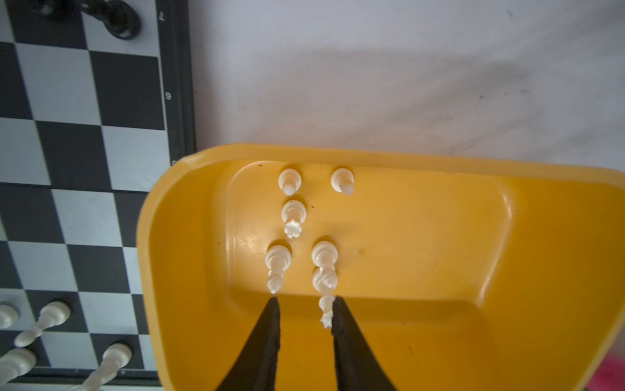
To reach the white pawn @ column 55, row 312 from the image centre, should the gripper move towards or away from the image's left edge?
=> towards
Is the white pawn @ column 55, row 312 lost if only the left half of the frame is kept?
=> no
